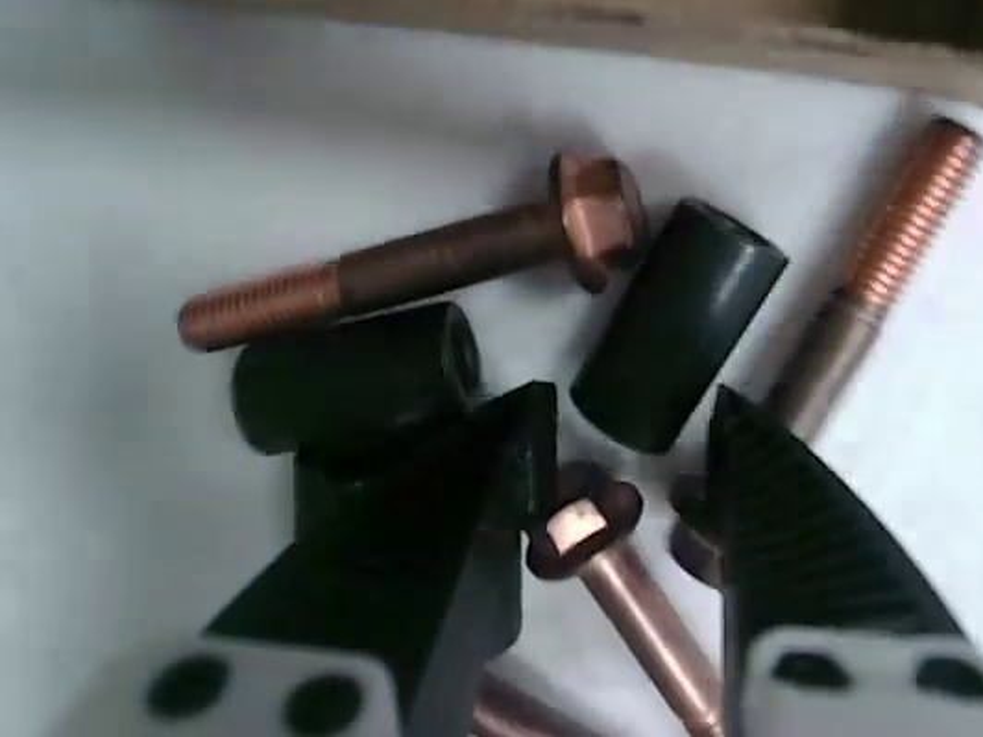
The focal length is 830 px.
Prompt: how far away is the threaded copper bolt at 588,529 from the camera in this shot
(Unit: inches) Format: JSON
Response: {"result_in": 5}

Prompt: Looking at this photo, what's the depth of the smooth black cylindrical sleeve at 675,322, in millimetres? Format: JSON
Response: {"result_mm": 122}

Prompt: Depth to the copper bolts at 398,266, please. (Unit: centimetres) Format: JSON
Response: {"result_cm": 13}

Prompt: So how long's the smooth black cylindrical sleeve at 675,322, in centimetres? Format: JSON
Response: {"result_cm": 4}

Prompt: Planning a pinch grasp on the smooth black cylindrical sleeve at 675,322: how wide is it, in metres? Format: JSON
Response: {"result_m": 0.02}

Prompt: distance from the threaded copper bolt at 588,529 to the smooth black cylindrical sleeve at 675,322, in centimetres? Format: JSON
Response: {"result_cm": 4}

